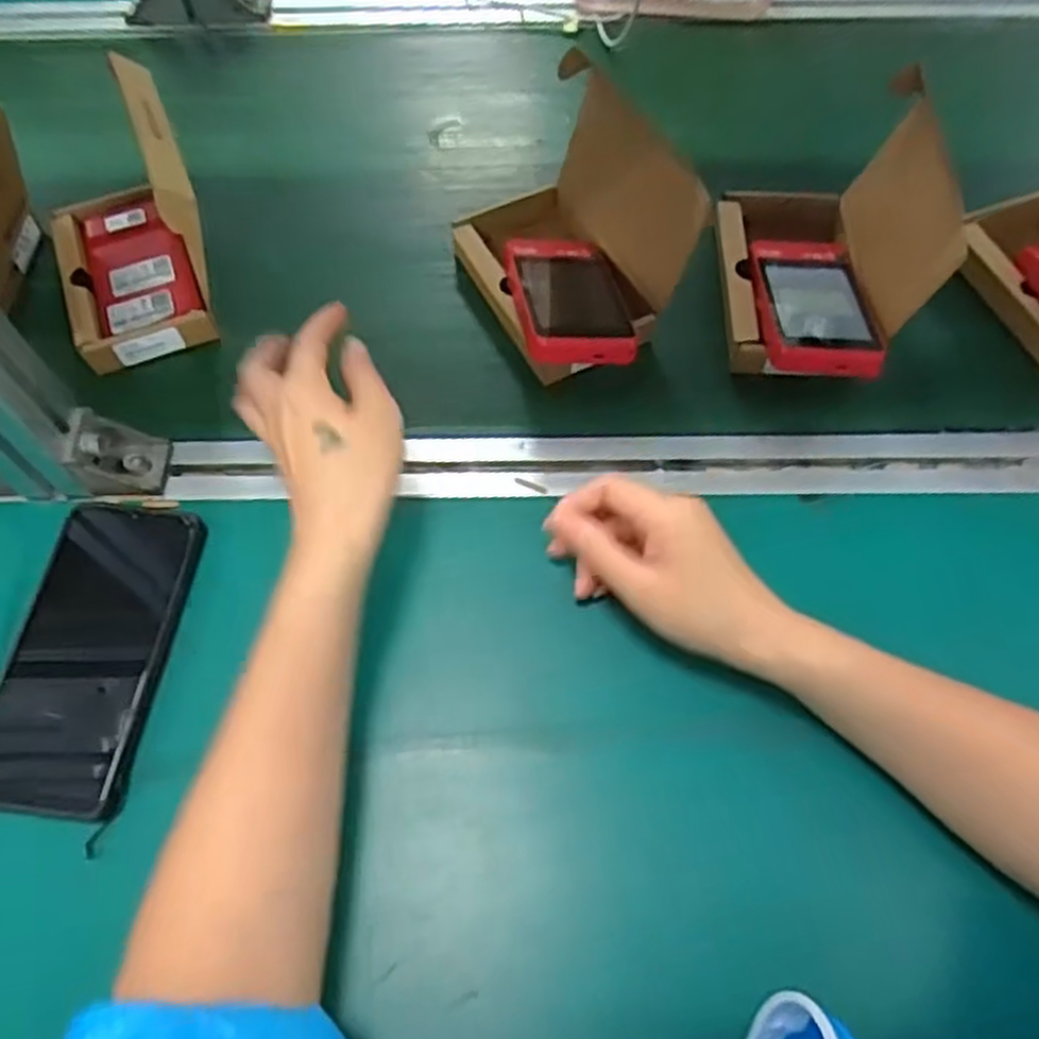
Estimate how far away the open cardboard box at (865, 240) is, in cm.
51.2
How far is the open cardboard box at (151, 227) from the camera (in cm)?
51.8
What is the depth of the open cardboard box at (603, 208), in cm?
53.3
